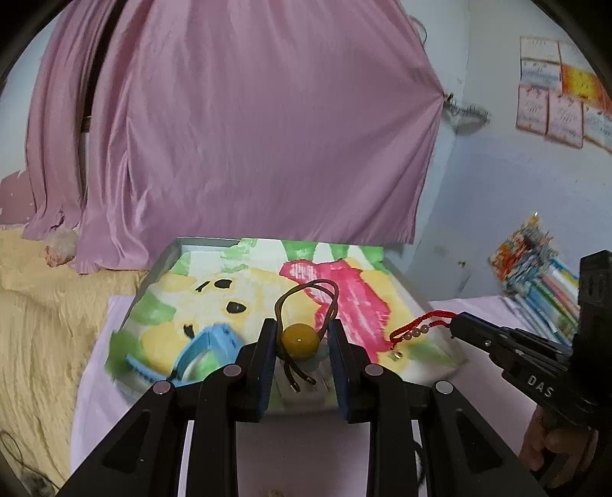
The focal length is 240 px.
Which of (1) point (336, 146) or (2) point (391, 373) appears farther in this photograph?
(1) point (336, 146)

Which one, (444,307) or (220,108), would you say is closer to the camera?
(444,307)

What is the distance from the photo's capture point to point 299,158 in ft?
2.836

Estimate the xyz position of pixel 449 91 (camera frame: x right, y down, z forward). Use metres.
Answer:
(0.771, -0.920, 0.795)

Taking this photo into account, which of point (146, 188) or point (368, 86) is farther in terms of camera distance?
point (368, 86)

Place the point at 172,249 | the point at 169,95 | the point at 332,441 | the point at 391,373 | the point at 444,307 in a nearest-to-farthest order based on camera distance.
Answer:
1. the point at 391,373
2. the point at 332,441
3. the point at 172,249
4. the point at 444,307
5. the point at 169,95

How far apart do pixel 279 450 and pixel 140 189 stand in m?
0.852

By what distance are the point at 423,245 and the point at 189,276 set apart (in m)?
1.429

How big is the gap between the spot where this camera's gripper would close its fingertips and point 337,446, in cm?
11.5

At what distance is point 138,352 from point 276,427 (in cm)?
13.5

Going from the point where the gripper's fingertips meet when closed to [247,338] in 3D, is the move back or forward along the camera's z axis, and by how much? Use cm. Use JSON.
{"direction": "forward", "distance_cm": 9.6}

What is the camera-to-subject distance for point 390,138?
90.3 cm

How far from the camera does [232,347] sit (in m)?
0.166

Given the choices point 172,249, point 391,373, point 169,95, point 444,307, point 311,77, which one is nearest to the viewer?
point 391,373

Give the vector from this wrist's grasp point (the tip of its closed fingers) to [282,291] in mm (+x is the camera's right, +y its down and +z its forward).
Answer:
(-27, -2, 175)

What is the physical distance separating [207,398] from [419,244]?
156.4 centimetres

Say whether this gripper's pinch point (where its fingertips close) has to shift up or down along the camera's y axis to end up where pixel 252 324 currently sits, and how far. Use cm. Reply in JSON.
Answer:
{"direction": "down", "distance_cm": 2.8}

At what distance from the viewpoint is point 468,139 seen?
0.949 m

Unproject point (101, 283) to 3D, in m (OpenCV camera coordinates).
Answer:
(-0.592, 0.048, 0.506)

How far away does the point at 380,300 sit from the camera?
332 millimetres

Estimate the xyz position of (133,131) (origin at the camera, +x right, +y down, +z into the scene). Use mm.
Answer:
(-594, -475, 565)

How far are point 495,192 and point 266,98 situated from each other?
1142mm

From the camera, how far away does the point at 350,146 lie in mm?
892

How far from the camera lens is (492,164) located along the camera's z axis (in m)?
0.835

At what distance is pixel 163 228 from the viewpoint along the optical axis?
69.4 cm

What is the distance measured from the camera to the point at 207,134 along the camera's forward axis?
70.4 centimetres

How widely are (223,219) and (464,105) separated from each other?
54.80 inches
